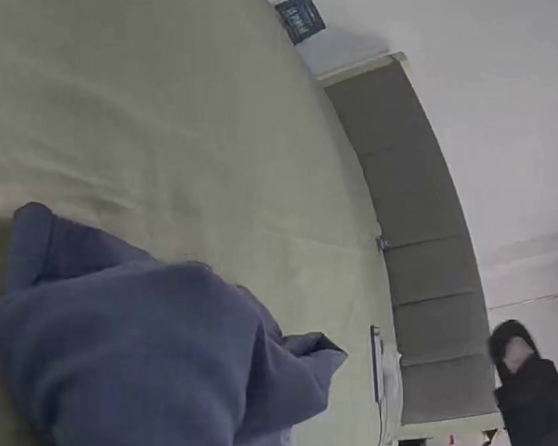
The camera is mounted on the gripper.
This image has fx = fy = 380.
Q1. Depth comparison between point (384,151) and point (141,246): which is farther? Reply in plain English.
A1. Point (384,151) sits farther back.

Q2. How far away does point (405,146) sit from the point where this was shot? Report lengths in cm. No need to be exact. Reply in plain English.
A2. Around 118 centimeters.

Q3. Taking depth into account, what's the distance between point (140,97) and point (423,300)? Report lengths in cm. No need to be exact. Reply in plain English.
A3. My estimate is 100 centimeters.

